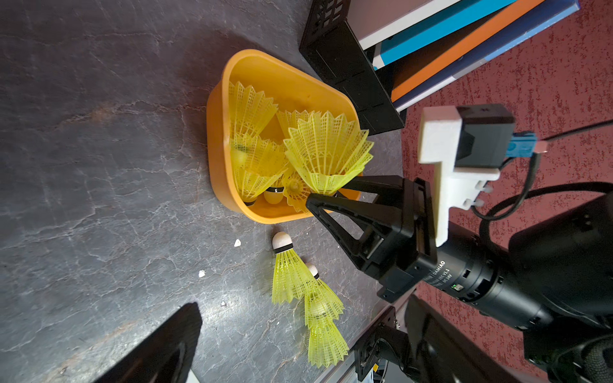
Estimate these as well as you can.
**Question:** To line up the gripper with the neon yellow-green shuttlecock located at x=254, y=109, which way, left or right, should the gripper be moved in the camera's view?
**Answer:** left

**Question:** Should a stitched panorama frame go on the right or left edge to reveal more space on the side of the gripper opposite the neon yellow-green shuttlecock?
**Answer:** right

